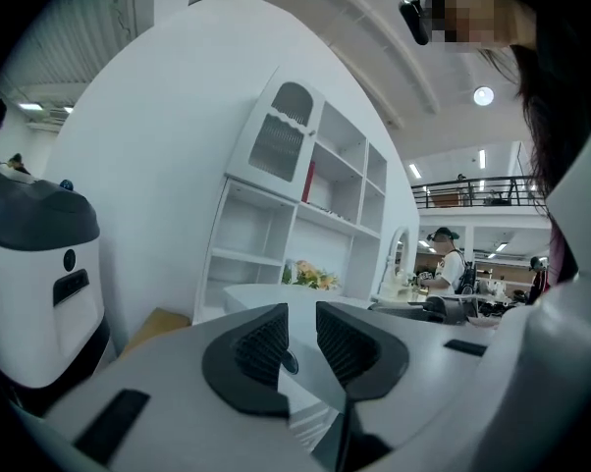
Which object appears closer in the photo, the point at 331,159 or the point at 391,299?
the point at 331,159

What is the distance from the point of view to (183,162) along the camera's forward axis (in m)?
0.532

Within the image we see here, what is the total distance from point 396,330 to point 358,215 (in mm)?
811

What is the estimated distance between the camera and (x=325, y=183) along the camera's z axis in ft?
3.109

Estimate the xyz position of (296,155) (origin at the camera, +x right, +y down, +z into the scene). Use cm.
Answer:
(0.5, -32.8, 56.0)

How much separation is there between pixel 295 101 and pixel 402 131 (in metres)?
4.819

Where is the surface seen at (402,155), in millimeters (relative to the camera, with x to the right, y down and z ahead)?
(3151, -2395, 3498)

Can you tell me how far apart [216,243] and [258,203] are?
273 mm

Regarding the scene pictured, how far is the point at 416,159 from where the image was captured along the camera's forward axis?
3.377 m

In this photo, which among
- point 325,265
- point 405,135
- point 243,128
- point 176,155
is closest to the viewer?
point 243,128

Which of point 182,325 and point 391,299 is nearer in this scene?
point 182,325

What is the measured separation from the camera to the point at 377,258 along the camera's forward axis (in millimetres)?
932

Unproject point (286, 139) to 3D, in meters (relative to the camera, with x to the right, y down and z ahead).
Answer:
(-0.039, -0.386, 0.533)

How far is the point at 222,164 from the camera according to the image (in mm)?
615

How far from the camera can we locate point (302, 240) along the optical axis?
900 mm

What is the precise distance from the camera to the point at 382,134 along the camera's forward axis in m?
1.410

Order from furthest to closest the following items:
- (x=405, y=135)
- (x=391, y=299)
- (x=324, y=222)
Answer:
(x=405, y=135) → (x=391, y=299) → (x=324, y=222)

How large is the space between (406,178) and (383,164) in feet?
4.305

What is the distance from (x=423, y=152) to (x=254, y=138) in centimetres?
502.7

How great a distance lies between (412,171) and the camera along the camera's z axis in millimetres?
3654

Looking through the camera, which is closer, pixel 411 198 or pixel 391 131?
pixel 411 198

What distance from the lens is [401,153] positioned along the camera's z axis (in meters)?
3.499

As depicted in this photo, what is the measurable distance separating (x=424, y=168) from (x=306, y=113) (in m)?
4.988
